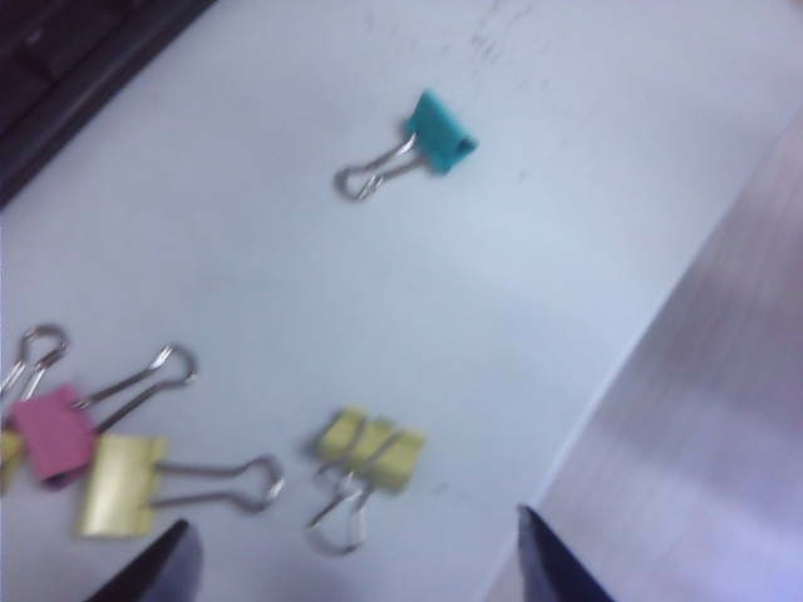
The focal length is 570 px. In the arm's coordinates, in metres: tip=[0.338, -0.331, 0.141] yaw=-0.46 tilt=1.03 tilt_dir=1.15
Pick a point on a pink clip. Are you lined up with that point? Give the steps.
Pink clip: pixel (54, 433)
Spot straight below the gripper: (387, 566)
Gap right in the image ≈ -0.090 m
Gap up in the image ≈ 0.030 m
Image right, in the arm's axes = (cos(yaw), sin(yaw)) = (cos(-0.46), sin(-0.46)) = (0.896, -0.444)
Image up, in the arm's axes = (-sin(yaw), cos(yaw)) = (0.444, 0.896)
Move = gap right × image right + gap up × image up = -0.090 × (0.896, -0.444) + 0.030 × (0.444, 0.896) = (-0.067, 0.067) m
Target = tip + move = (0.338, -0.331) + (-0.067, 0.067) = (0.271, -0.264) m
Distance to move = √((-0.067)² + 0.067²) = 0.095 m
Lined up (within 0.02 m)? 0.095 ≥ 0.02, so no
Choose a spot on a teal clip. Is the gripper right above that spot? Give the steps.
Teal clip: pixel (441, 131)
Spot straight below the gripper: (387, 566)
Gap right in the image ≈ 0.015 m
Gap up in the image ≈ 0.137 m
Image right, in the arm's axes = (cos(yaw), sin(yaw)) = (cos(-0.46), sin(-0.46)) = (0.896, -0.444)
Image up, in the arm's axes = (-sin(yaw), cos(yaw)) = (0.444, 0.896)
Move = gap right × image right + gap up × image up = 0.015 × (0.896, -0.444) + 0.137 × (0.444, 0.896) = (0.074, 0.116) m
Target = tip + move = (0.338, -0.331) + (0.074, 0.116) = (0.412, -0.215) m
Distance to move = √(0.074² + 0.116²) = 0.138 m
Lined up (within 0.02 m)? 0.138 ≥ 0.02, so no
